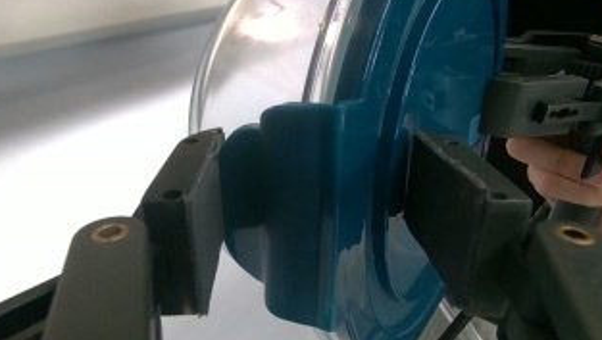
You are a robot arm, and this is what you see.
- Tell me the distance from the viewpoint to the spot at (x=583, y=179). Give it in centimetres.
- Somewhere near 21.3 centimetres.
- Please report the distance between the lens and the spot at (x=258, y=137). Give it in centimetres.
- Approximately 10.3 centimetres.
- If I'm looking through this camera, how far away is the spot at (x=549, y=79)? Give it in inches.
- 6.4 inches.
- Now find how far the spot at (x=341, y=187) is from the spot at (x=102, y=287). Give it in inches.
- 2.1 inches
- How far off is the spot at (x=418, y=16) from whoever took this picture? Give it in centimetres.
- 11.0 centimetres.
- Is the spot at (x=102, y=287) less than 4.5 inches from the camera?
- Yes
